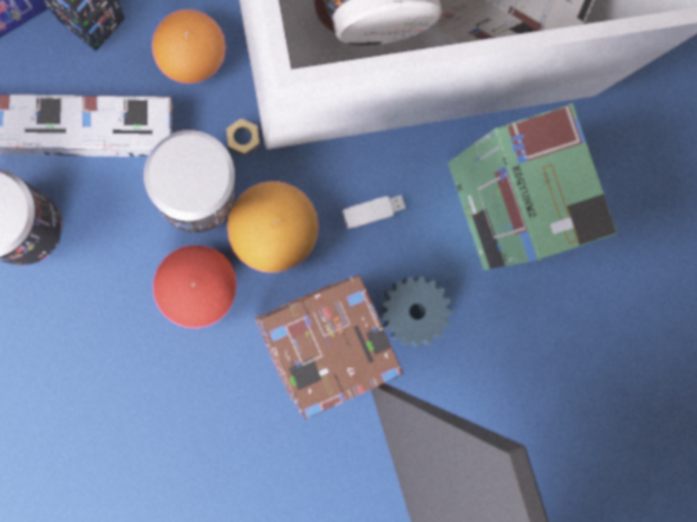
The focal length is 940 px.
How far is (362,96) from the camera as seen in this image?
66.9cm

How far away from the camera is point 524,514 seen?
13.37 inches

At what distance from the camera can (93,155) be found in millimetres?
795

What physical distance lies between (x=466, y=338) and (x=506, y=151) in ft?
0.68

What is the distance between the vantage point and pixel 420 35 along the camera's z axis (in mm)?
834

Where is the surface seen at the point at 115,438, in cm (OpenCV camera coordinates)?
(-19.6, 15.0, 78.5)

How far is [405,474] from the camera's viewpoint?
2.079 feet

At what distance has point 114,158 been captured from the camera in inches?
31.44

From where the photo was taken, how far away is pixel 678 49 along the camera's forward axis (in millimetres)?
865

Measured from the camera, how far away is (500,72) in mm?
677

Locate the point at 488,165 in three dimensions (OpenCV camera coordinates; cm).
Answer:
(10.7, -7.3, 72.4)

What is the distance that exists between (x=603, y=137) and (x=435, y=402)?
0.28 metres

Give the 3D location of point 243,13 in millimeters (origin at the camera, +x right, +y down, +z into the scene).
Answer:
(-91, -213, 806)

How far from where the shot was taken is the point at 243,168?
81.1 centimetres
